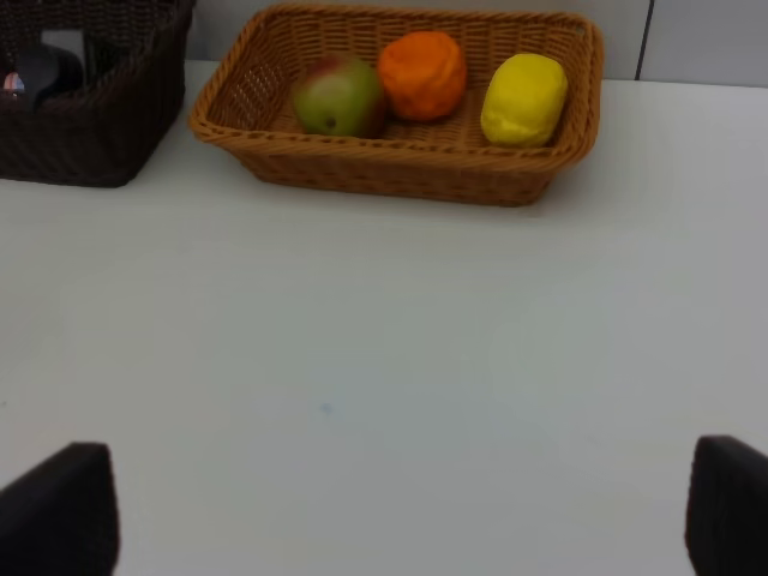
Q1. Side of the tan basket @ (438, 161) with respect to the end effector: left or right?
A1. Right

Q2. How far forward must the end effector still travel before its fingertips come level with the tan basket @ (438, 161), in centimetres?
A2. Roughly 38.6 cm

